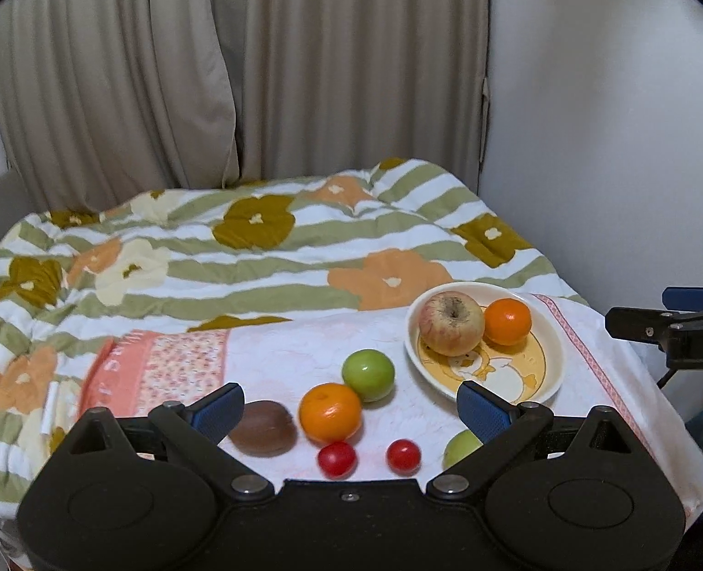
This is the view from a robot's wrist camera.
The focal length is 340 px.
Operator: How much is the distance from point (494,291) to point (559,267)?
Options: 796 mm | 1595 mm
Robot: 796 mm
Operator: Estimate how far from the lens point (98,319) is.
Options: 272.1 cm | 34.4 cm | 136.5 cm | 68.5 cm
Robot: 68.5 cm
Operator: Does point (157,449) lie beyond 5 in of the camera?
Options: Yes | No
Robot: No
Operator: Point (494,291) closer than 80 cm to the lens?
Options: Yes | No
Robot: Yes
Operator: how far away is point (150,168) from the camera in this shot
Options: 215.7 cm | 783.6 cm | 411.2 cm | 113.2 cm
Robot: 113.2 cm
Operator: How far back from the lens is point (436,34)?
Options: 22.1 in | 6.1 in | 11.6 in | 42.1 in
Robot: 42.1 in
